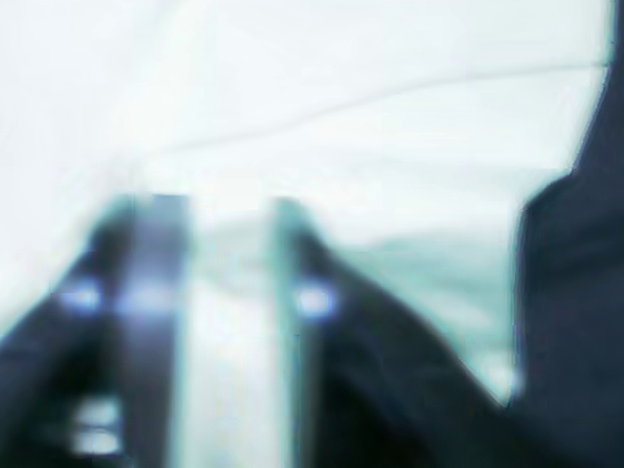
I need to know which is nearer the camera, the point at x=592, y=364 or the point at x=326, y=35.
The point at x=592, y=364 sits closer.

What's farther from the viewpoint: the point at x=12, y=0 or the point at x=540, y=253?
The point at x=12, y=0 is deeper.

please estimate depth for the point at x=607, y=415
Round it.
I'd say 7in.

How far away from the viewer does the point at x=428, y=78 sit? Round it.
Depth: 8in.

